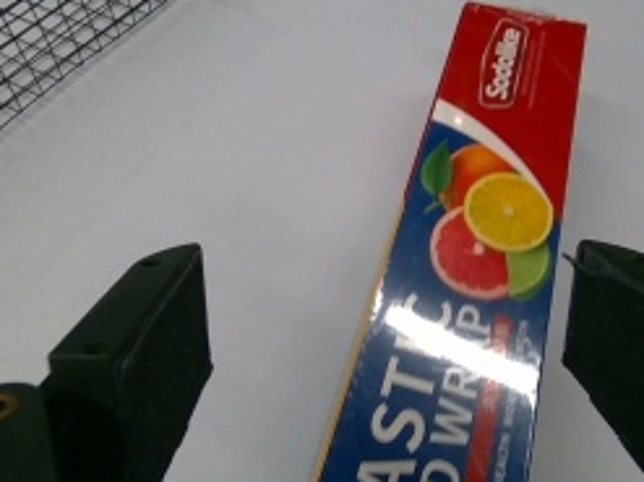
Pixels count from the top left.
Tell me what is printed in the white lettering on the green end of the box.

That end is red, not green; it has a brand name.

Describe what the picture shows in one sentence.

A long red-and-blue box with citrus fruit printed on it lies on a white surface between two black gripper jaws, with a black wire grid in the top left corner.

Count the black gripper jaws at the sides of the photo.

Two jaws

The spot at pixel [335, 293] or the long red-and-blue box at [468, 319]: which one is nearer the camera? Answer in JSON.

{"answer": "long red-and-blue box at [468, 319]"}

